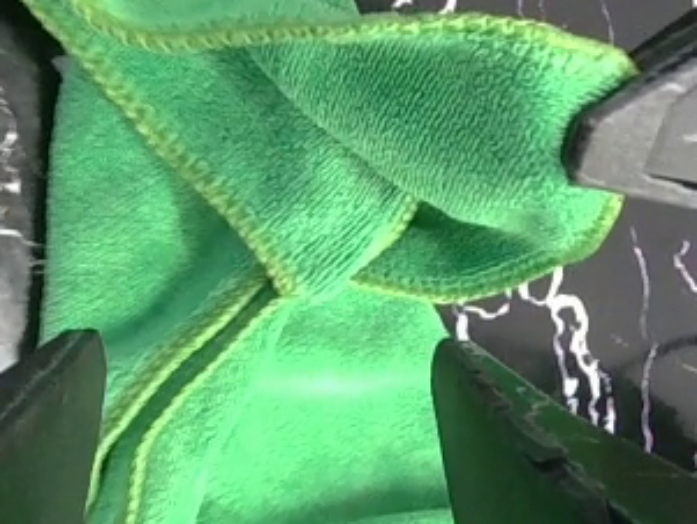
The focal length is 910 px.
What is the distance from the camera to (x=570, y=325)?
0.355 meters

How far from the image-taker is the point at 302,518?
0.263 meters

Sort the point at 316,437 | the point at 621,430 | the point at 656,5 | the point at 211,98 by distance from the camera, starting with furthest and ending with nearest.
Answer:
the point at 621,430 → the point at 656,5 → the point at 316,437 → the point at 211,98

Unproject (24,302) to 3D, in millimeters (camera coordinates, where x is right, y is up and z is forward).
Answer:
(-76, -10, 207)

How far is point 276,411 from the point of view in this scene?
25.0 centimetres

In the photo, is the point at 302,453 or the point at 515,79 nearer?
the point at 515,79

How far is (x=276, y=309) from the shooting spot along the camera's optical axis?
208mm

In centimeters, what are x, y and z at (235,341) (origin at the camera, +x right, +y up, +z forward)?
(-2.6, -1.8, 20.3)

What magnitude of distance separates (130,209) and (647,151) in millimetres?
113

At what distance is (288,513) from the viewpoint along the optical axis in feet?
0.852

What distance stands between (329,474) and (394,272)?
82 millimetres

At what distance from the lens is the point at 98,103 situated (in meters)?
0.199

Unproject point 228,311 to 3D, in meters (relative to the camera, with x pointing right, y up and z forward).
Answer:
(-0.027, -0.011, 0.201)

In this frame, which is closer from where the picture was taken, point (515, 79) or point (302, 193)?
point (515, 79)

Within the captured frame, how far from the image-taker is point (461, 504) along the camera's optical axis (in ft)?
0.438

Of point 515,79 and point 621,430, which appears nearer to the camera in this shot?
point 515,79

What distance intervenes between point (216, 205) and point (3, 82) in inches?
2.16

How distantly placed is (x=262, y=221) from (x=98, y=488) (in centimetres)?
7.8

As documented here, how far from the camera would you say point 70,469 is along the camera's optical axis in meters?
0.128

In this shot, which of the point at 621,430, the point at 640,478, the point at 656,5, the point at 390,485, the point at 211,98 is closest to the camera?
the point at 640,478

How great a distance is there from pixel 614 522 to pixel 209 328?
0.134m

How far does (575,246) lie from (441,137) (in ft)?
0.112

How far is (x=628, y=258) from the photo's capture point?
1.221 ft
